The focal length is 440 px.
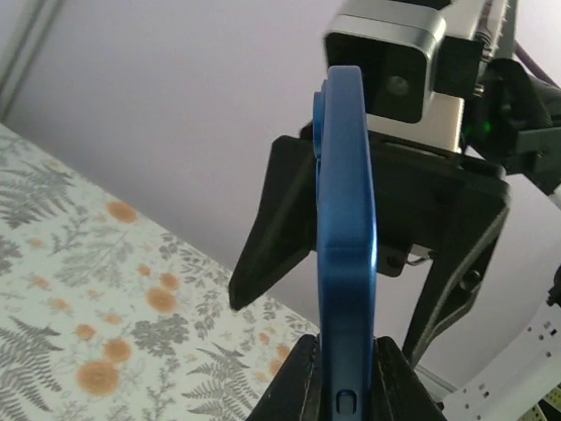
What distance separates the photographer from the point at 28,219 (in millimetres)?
590

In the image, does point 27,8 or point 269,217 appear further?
point 27,8

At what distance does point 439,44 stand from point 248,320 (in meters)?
0.59

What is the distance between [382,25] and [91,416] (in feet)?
1.46

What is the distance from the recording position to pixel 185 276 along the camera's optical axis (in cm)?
67.6

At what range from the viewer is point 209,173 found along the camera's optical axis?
2.482 ft

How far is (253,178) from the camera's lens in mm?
750

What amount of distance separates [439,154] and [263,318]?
1.813 feet

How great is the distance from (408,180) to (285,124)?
535 mm

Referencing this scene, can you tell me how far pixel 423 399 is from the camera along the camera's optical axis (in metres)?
0.06

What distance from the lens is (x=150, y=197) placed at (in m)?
0.79

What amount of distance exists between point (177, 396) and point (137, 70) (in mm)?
479

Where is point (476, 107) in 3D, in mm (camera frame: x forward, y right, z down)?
(252, 120, -63)

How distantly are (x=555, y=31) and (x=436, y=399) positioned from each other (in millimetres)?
669

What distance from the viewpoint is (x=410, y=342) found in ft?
0.49

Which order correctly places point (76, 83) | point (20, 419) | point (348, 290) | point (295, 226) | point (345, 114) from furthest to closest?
1. point (76, 83)
2. point (20, 419)
3. point (295, 226)
4. point (345, 114)
5. point (348, 290)

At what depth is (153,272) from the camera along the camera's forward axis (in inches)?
25.46

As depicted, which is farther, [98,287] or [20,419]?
[98,287]

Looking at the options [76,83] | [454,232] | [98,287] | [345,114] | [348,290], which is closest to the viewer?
[348,290]

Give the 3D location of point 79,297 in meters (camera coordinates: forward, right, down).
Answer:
(0.542, -0.231, 0.100)

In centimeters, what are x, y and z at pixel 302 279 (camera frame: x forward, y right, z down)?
(78.9, 4.1, 12.3)

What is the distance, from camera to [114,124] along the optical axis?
744 millimetres

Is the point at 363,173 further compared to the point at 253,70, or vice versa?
the point at 253,70
